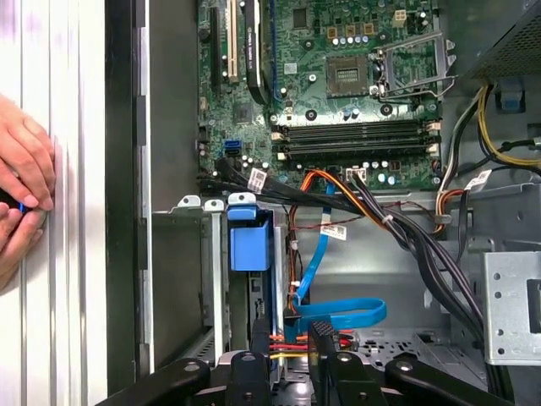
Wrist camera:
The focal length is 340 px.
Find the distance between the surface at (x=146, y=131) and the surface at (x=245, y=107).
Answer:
~6.6 in
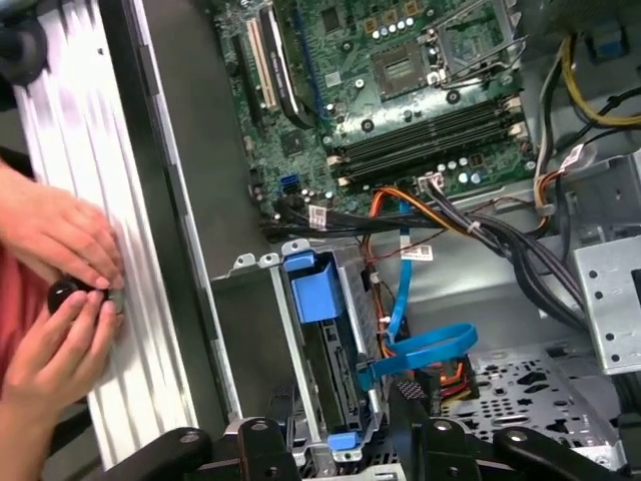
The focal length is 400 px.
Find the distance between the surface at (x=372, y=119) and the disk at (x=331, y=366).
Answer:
~8.8 in
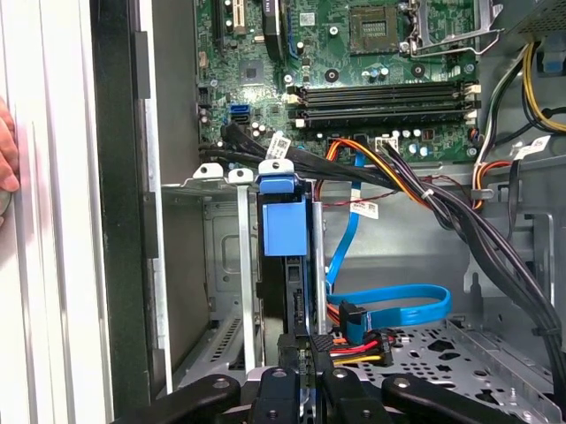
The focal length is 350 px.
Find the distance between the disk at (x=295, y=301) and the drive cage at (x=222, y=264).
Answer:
~6.5 in
